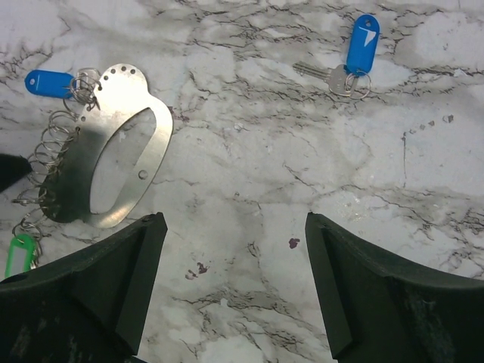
Compared to 4 cm, is the blue key at 48,83 wider? Answer: nope
camera to the blue key at 48,83 distance pls Answer: about 26.0 cm
what depth is the green-tagged key at 23,245 at Answer: about 26.1 cm
Quick check: how far is the blue key at 48,83 from the blue-headed key at 365,34? Answer: about 27.3 cm
